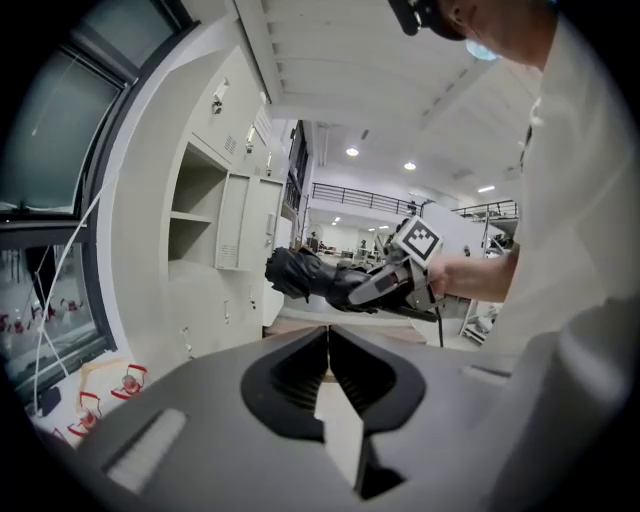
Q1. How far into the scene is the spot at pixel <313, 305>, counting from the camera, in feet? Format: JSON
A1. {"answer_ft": 6.2}

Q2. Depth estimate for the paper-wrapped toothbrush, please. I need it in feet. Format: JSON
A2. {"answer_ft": null}

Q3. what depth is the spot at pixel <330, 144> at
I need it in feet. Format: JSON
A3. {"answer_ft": 16.7}

